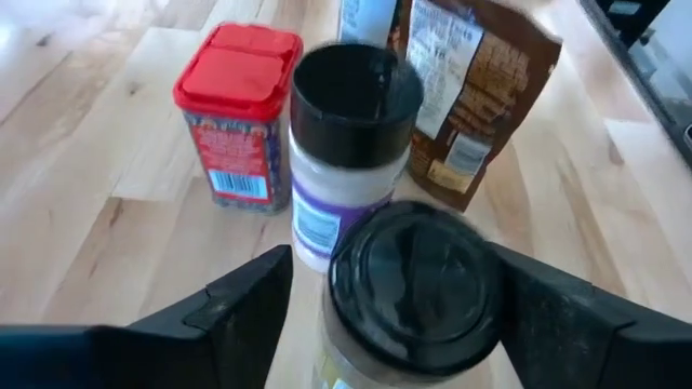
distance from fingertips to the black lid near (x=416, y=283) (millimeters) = 26
